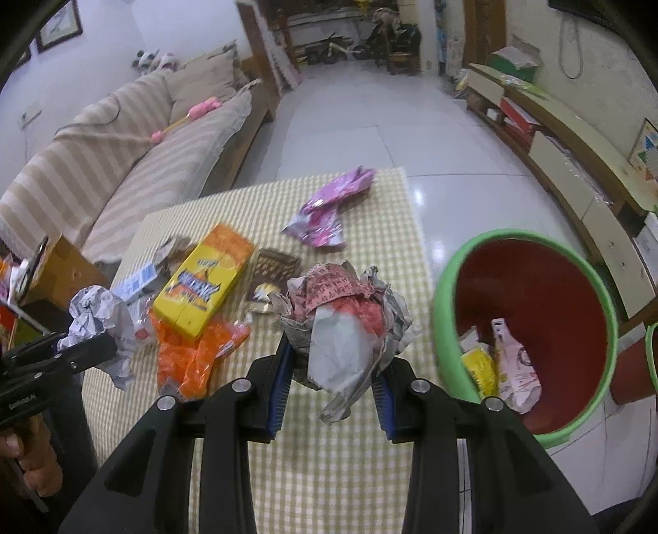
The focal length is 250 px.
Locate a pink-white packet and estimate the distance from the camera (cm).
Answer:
(516, 370), 28.6 cm

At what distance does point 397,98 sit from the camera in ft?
5.438

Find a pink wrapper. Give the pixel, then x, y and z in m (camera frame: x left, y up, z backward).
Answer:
[329,210], at (-0.001, 0.086, -0.316)

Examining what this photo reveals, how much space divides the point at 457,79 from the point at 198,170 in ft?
7.438

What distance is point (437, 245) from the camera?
0.824 meters

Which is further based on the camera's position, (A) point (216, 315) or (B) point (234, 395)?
(A) point (216, 315)

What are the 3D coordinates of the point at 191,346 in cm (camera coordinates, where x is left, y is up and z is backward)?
(13.7, -6.9, -21.9)

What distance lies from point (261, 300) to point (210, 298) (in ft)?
0.176

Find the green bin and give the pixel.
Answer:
(608, 312)

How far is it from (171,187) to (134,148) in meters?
0.720

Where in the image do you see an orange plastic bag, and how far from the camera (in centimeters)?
[193,357], 21.0 centimeters

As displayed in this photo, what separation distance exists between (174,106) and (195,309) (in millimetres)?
1670

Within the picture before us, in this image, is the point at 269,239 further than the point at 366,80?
No

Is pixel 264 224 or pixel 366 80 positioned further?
pixel 366 80

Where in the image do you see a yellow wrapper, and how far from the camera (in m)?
[479,366], 0.319 m

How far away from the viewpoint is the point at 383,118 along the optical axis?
1441mm

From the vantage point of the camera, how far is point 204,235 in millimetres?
368

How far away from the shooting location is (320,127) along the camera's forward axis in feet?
4.839

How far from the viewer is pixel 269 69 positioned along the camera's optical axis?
66.66 inches

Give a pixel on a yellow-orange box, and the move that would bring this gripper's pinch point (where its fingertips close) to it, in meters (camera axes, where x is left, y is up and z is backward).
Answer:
(206,284), offset (0.127, 0.029, -0.110)

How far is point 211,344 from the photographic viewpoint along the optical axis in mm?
231

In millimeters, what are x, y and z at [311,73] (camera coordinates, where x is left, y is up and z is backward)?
(233, 2828, -2670)

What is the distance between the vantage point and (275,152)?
4.525 feet
